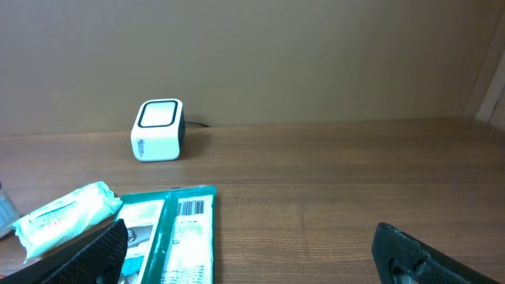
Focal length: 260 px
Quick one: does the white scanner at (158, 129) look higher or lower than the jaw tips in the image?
The white scanner at (158, 129) is higher in the image.
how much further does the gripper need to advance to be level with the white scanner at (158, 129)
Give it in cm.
Around 37.2 cm forward.
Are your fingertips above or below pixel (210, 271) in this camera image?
In the camera image, the fingertips are above pixel (210, 271).
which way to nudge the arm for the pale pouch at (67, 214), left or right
My answer: left.
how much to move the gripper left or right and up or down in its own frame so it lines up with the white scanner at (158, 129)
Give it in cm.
Move 17.5 cm to the left and 10.8 cm down.
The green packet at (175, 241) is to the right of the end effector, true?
No
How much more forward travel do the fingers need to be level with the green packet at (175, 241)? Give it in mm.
147 mm in the pointing direction.
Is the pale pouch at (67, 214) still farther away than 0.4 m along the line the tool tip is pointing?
No
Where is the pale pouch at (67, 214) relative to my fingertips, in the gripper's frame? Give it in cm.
The TCP reaches the pale pouch at (67, 214) after a tool-frame translation of 23.9 cm to the left, 15.3 cm down and 18.7 cm forward.
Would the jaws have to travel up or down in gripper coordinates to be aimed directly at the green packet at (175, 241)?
For pointing at the green packet at (175, 241), the required vertical shift in the end effector's frame is down.
